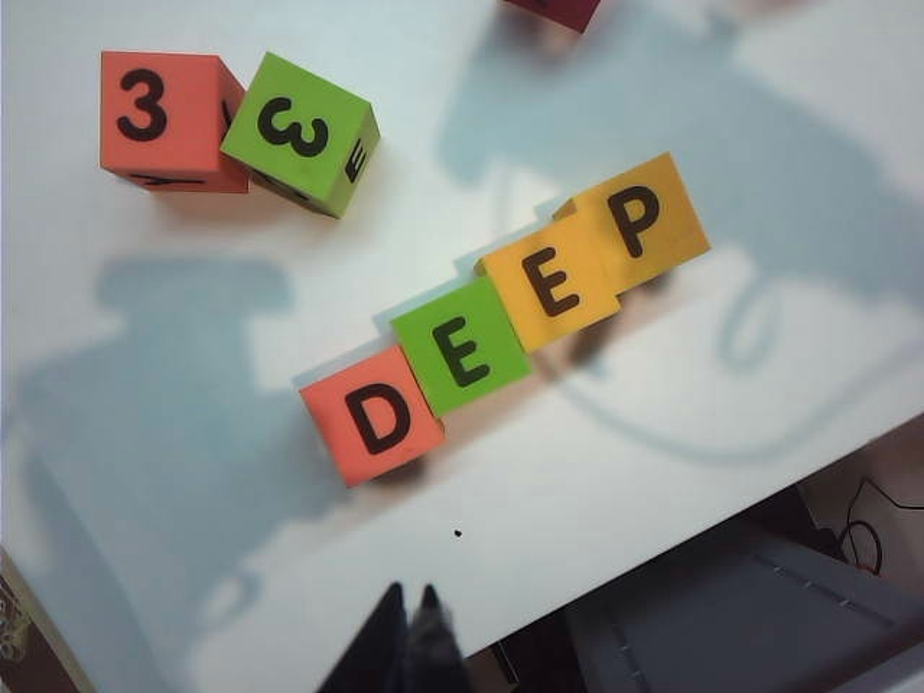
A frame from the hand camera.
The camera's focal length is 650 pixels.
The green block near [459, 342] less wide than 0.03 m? No
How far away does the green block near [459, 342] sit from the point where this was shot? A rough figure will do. 0.30 m
